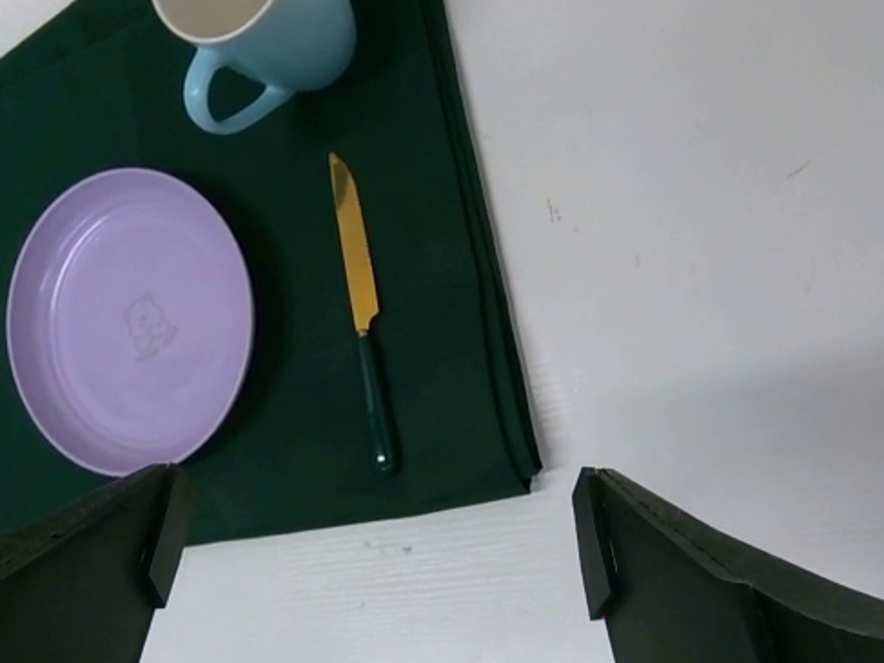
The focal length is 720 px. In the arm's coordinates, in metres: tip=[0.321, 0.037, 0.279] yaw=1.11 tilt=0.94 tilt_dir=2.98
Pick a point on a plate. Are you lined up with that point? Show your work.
Plate: at (129, 300)
Where the gripper would land, going straight down: (573, 430)
Gap right in the picture ≈ -0.294 m
Gap up in the picture ≈ 0.082 m
Picture right, in the arm's axes = (cos(yaw), sin(yaw)) = (cos(1.11), sin(1.11)) = (0.445, 0.896)
Picture up, in the arm's axes = (-sin(yaw), cos(yaw)) = (-0.896, 0.445)
Move = gap right * picture right + gap up * picture up = -0.294 * (0.445, 0.896) + 0.082 * (-0.896, 0.445) = (-0.204, -0.227) m
New position = tip + move = (0.321, 0.037) + (-0.204, -0.227) = (0.117, -0.190) m
Length of the move = sqrt((-0.204)^2 + (-0.227)^2) = 0.305 m
Lined up (within 0.02 m)? 0.305 >= 0.02, so no
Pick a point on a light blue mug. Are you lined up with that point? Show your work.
Light blue mug: at (264, 19)
Where the gripper would land, going straight down: (573, 430)
Gap right in the picture ≈ -0.128 m
Gap up in the picture ≈ 0.198 m
Picture right, in the arm's axes = (cos(yaw), sin(yaw)) = (cos(1.11), sin(1.11)) = (0.445, 0.896)
Picture up, in the arm's axes = (-sin(yaw), cos(yaw)) = (-0.896, 0.445)
Move = gap right * picture right + gap up * picture up = -0.128 * (0.445, 0.896) + 0.198 * (-0.896, 0.445) = (-0.234, -0.027) m
New position = tip + move = (0.321, 0.037) + (-0.234, -0.027) = (0.087, 0.010) m
Length of the move = sqrt((-0.234)^2 + (-0.027)^2) = 0.236 m
Lined up (within 0.02 m)? 0.236 >= 0.02, so no
